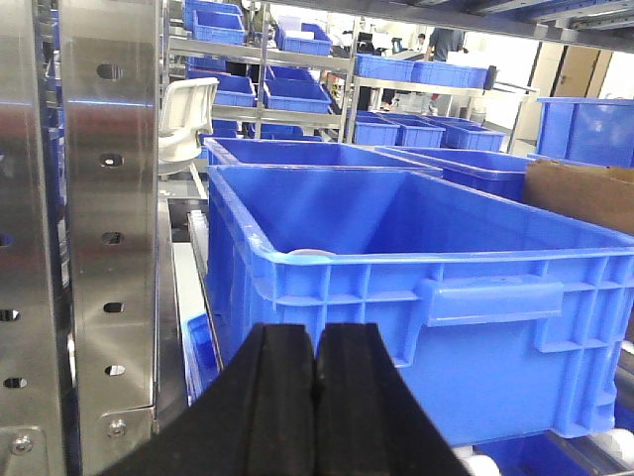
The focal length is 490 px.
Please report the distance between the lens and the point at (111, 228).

about 283 millimeters

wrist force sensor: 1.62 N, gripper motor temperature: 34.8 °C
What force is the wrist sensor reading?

1.62 N

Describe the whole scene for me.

A big blue plastic bin sits in front of the dark gripper, with more blue bins behind it and on metal racks. A shiny metal post with a column of holes stands on the left, and something brown that looks like cardboard is on the right. The place looks like a warehouse or workshop.

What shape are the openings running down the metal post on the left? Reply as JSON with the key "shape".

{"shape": "rounded slot"}

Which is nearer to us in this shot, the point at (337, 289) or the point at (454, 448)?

the point at (337, 289)

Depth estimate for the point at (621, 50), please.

about 1211 millimeters

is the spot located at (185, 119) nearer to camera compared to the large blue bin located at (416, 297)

no

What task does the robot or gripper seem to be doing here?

It seems to be handling or picking from plastic bins in a storage or sorting area.

